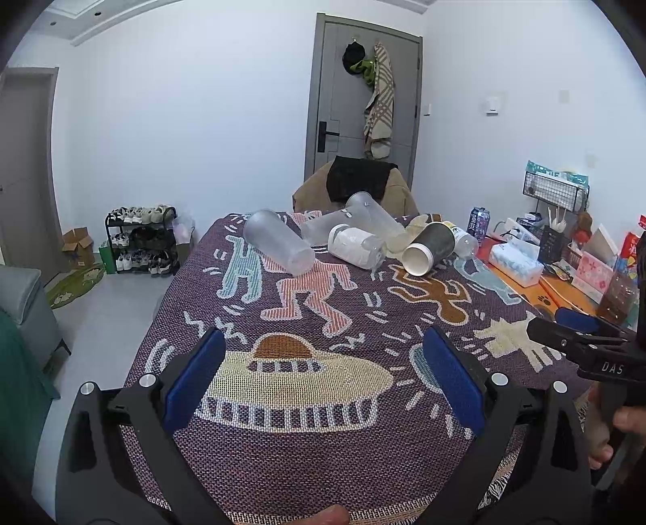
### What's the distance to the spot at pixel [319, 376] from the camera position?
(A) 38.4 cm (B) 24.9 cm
B

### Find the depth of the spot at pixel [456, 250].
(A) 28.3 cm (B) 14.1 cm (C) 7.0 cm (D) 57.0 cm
D

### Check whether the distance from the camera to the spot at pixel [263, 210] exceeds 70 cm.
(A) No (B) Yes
A

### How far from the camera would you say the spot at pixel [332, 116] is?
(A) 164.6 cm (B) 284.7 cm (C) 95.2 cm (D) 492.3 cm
A

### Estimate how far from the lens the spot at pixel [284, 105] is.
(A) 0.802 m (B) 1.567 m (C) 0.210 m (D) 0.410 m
B

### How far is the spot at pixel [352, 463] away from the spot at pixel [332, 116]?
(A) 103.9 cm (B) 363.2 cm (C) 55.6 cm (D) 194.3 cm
D

